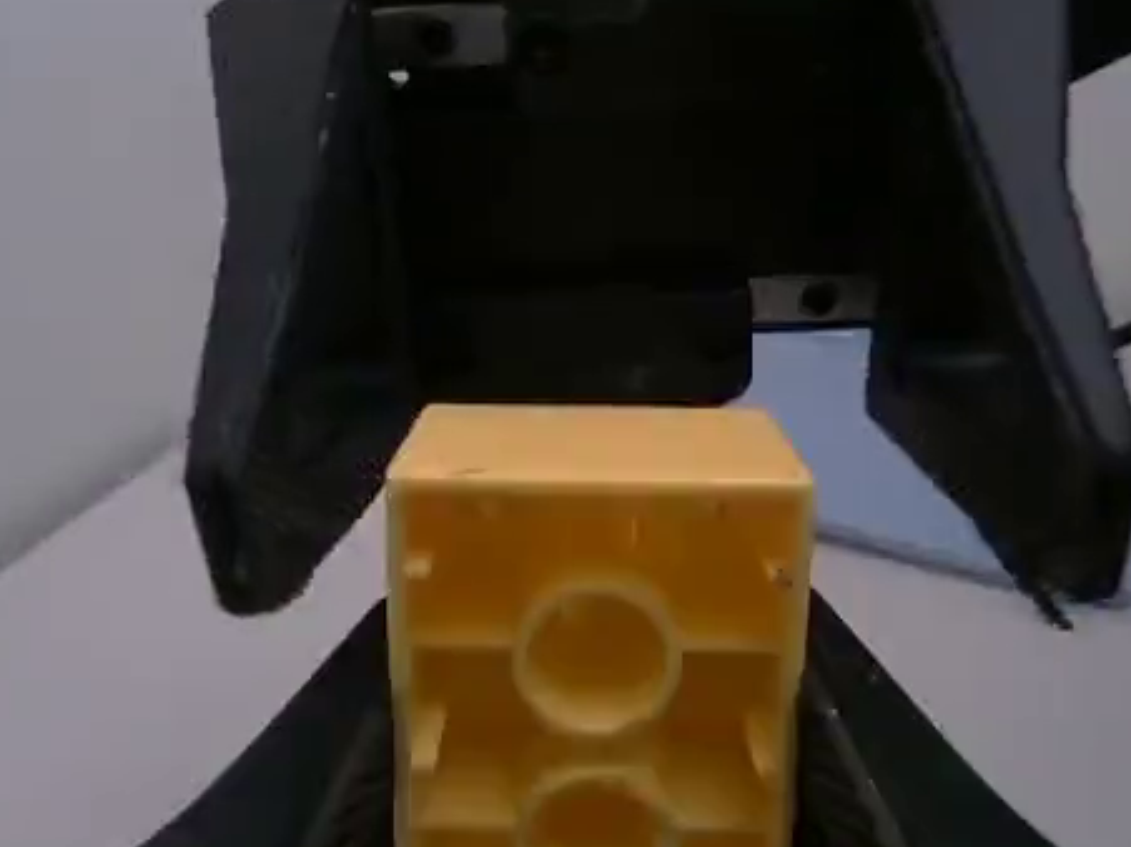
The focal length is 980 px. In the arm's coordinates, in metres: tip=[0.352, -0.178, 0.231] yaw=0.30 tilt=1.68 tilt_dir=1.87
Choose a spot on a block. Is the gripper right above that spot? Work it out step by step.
Block: pixel (600, 642)
Where the gripper would land: (598, 642)
Offset right in the image ≈ 0.000 m
Offset up in the image ≈ -0.016 m
Image right, in the arm's axes = (cos(yaw), sin(yaw)) = (cos(0.30), sin(0.30)) = (0.955, 0.296)
Image up, in the arm's axes = (-sin(yaw), cos(yaw)) = (-0.296, 0.955)
Move = offset right × image right + offset up × image up = 0.000 × (0.955, 0.296) + (-0.016) × (-0.296, 0.955) = (0.005, -0.015) m
New position = tip + move = (0.352, -0.178) + (0.005, -0.015) = (0.357, -0.193) m
Distance to move = √(0.005² + (-0.015)²) = 0.016 m
Lined up (within 0.02 m)? 0.016 < 0.02, so yes
